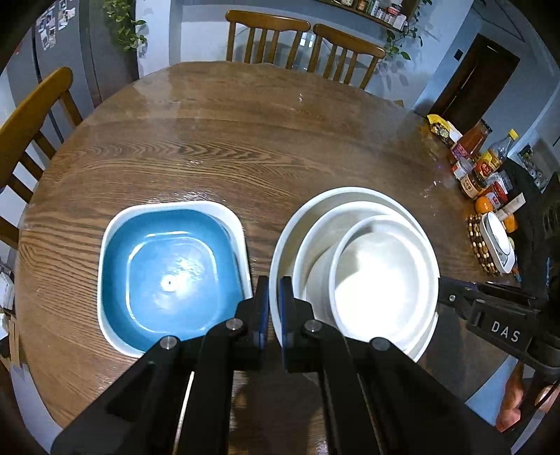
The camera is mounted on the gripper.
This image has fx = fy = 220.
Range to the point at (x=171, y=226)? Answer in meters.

0.19 m.

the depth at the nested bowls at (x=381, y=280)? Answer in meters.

0.14 m.

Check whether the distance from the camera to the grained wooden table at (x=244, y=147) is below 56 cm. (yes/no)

Yes.

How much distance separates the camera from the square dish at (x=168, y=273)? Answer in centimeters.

18 cm.

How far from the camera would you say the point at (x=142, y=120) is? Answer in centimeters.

29 cm.

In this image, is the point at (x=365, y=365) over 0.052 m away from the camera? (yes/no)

Yes.

